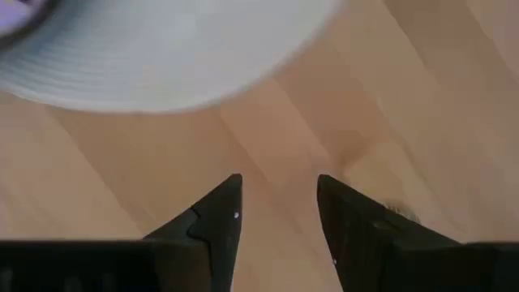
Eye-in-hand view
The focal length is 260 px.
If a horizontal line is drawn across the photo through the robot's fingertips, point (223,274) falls below it.
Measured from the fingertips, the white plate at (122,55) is 0.154 meters away.
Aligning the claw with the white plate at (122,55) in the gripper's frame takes 0.107 meters left and 0.050 meters up.
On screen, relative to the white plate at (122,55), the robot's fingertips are lower.
